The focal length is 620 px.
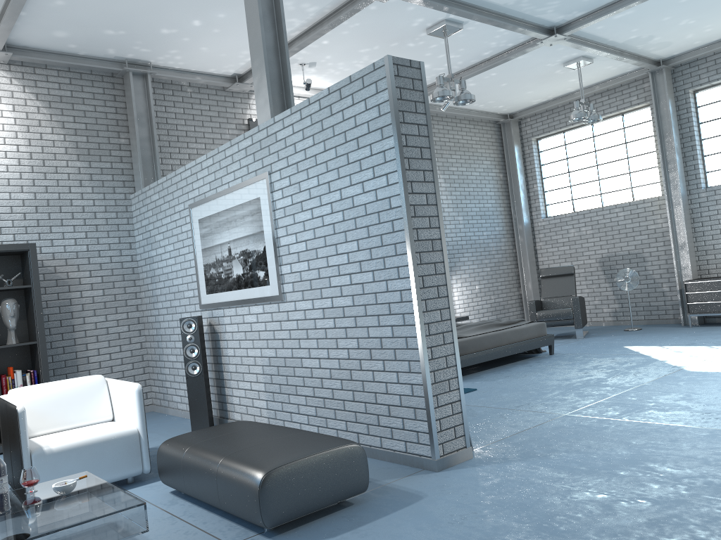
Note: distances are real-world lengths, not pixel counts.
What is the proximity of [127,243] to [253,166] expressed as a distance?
2.82m

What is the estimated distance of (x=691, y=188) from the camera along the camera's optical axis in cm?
941

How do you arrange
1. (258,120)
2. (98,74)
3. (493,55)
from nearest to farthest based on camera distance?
(258,120)
(98,74)
(493,55)

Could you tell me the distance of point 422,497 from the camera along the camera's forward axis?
3.27 m

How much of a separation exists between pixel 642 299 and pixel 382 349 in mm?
7561

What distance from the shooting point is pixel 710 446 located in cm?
356

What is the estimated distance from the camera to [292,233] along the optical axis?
468cm

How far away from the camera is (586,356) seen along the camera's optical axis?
7.43 m

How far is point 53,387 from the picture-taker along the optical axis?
4488 mm

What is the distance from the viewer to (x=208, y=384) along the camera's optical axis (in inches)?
226

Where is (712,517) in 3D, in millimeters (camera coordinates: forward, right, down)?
(2618, 1475, 1041)

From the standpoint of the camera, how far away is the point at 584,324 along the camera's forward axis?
938 centimetres

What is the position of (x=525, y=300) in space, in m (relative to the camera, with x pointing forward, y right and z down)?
(11.55, 3.05, 0.57)

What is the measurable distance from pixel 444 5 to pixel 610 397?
162 inches

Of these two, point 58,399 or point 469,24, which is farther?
point 469,24

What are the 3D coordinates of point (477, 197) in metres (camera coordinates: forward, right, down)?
(11.14, 2.09, -1.29)

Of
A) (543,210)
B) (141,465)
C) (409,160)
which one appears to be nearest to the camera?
(409,160)

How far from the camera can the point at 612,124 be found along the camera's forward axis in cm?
1050

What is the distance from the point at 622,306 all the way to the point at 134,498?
366 inches

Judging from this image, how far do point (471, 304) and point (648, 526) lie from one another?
26.9ft

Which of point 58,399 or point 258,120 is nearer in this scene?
point 58,399

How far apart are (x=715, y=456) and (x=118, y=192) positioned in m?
6.31

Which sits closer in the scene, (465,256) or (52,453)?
(52,453)
